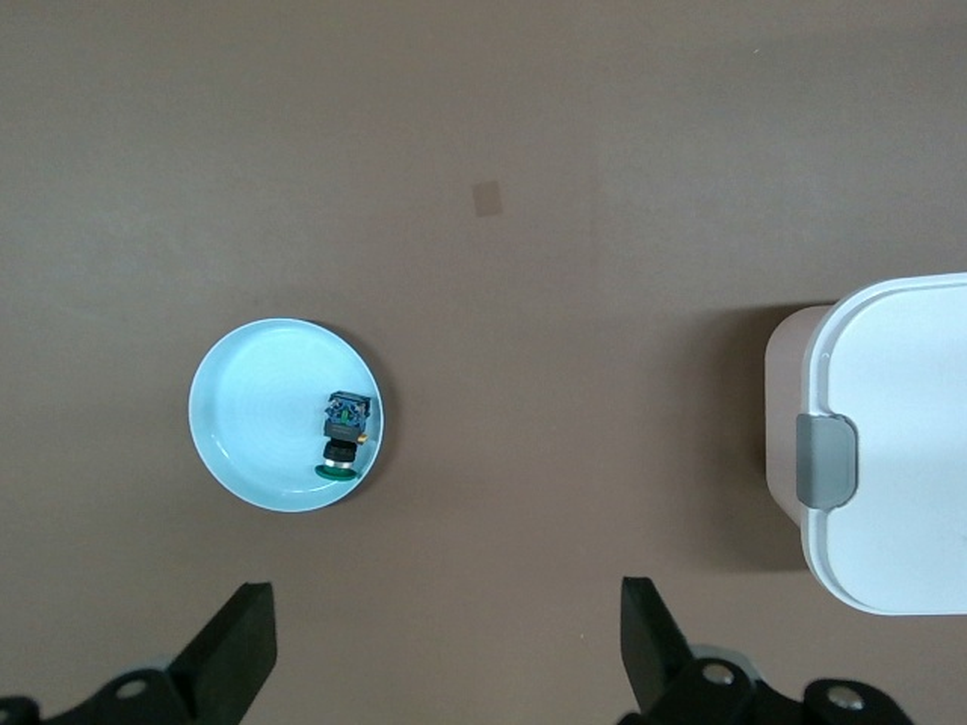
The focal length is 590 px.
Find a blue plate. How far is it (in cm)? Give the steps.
Position in the image: (263, 385)
Edge pixels: (189, 415), (381, 415)
Size in pixels = 381 - 189 = 192 px
True size: about 18.3 cm
Distance from the camera = focal length * true size / size in pixels = 590 * 18.3 / 192 = 56.2 cm
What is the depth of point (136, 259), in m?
0.554
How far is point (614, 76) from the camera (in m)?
0.511
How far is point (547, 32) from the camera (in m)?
0.509
